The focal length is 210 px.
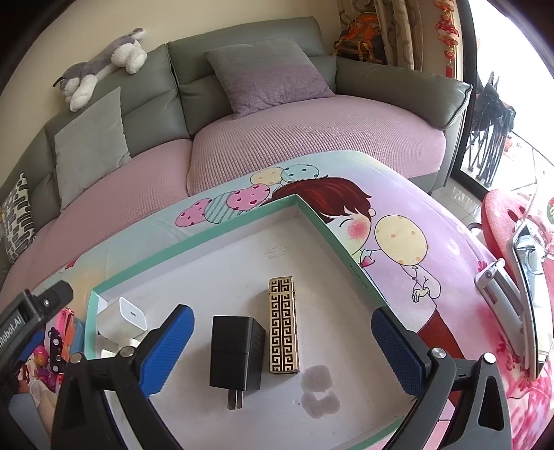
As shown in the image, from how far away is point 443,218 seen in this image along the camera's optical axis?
207 millimetres

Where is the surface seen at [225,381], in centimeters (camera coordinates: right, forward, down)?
(-3.5, 11.0, 8.6)

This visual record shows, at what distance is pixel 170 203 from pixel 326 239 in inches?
13.15

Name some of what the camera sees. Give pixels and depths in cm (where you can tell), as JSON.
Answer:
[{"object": "black charger", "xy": [237, 348], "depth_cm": 12.2}, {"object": "red stool", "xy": [512, 222]}, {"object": "white charger", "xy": [126, 318], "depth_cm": 15.1}, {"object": "plush dog", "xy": [100, 69]}, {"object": "green-rimmed white tray", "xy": [242, 222], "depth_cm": 22.3}, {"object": "gold patterned lighter", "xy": [283, 324], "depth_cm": 15.2}]

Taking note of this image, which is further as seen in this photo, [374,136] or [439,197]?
[439,197]

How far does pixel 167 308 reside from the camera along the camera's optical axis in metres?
0.192

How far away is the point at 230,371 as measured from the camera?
114mm

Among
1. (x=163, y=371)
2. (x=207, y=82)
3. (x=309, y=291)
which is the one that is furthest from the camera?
(x=207, y=82)

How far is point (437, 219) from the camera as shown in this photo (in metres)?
0.205

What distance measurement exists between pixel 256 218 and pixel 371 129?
415 millimetres

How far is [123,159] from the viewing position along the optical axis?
0.574m

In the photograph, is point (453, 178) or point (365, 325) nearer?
point (365, 325)

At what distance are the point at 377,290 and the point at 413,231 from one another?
10.3cm

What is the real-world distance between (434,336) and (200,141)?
2.331 feet

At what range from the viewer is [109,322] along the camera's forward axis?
0.472 ft

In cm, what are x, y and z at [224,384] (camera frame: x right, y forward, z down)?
(-3.5, 11.0, 8.7)

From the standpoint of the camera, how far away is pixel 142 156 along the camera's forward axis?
60.3 centimetres

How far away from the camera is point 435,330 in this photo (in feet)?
0.428
